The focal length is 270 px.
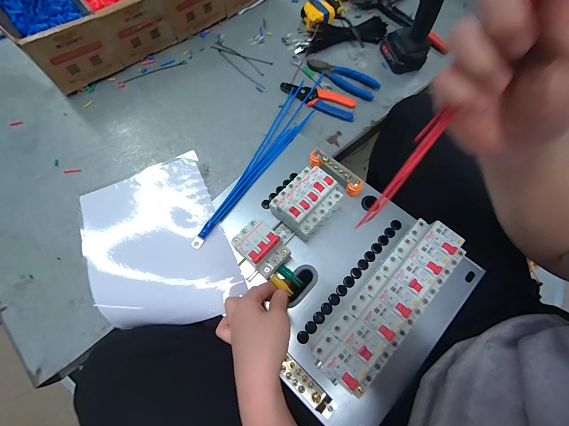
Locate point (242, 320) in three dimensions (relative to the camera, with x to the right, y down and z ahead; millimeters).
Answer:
(-52, 130, 332)

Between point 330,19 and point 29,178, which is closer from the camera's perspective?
point 29,178

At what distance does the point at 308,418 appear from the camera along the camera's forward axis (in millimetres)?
364

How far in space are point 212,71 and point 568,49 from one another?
58.4cm

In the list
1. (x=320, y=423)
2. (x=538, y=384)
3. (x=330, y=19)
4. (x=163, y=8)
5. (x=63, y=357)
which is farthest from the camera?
(x=330, y=19)

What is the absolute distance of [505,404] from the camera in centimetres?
29.5

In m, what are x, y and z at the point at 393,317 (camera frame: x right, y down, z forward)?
(0.136, 0.131, 0.342)

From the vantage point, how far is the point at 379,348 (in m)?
0.33

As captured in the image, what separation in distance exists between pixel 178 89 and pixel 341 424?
0.66m

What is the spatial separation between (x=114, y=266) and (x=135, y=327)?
0.10 meters

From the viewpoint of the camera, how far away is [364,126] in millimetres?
565

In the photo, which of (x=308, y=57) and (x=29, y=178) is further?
(x=308, y=57)

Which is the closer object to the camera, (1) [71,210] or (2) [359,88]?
(1) [71,210]

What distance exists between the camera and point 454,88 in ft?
0.64

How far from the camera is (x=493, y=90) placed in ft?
0.62

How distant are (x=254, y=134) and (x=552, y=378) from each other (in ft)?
1.77

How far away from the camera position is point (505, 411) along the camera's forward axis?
292 millimetres

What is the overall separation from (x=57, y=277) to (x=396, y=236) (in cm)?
55.9

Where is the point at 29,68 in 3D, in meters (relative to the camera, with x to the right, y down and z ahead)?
(-0.547, -0.310, 0.585)

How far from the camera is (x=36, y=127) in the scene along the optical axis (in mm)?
543

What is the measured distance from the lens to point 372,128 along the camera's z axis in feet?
1.83

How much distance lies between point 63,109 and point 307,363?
66.9cm

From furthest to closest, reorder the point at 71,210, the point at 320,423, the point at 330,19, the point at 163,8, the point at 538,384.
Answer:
the point at 330,19
the point at 163,8
the point at 71,210
the point at 320,423
the point at 538,384
